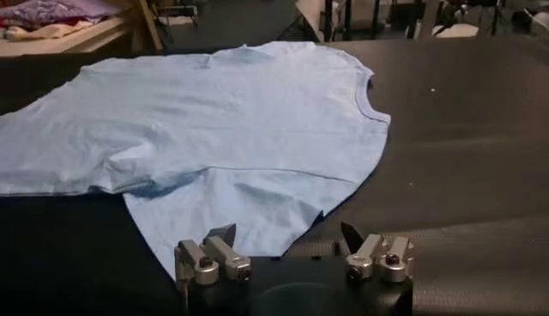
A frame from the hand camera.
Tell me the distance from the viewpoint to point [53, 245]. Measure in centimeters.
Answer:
Roughly 25.9 cm.
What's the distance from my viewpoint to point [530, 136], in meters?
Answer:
Close to 0.328 m.
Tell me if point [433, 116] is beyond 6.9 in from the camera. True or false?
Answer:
True
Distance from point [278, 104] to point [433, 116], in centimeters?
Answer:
That's roughly 21.4 cm.
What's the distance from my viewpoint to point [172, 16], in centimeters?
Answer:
It's roughly 444.5 cm from the lens.
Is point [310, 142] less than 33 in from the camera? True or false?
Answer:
True
